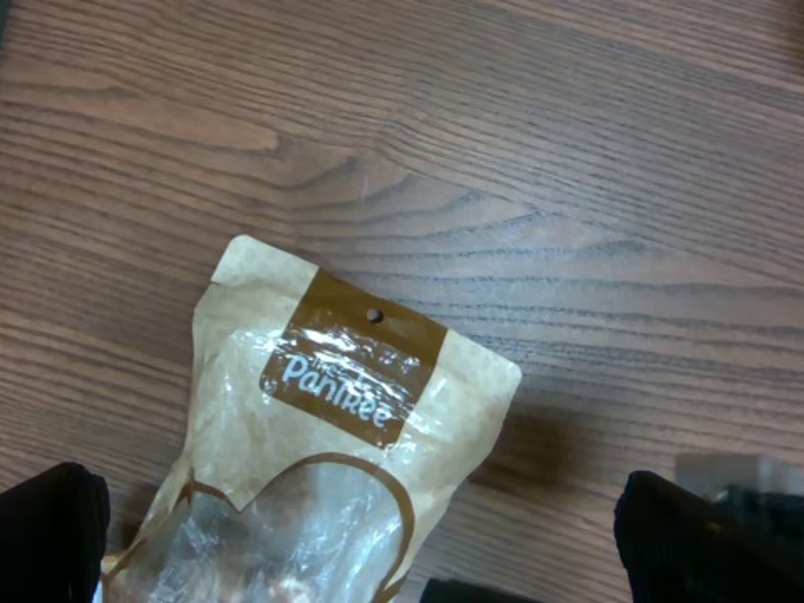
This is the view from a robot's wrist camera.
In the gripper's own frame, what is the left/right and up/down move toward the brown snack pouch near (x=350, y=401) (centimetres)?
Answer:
Left: 0.2 cm, down: 7.9 cm.
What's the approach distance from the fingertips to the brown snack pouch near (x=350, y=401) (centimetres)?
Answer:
13.5 cm.
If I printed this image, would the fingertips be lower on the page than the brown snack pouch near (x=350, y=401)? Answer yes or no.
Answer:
Yes.
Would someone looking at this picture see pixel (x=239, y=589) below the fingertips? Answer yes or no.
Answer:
Yes.
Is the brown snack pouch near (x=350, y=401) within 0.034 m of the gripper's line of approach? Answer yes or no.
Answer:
No.
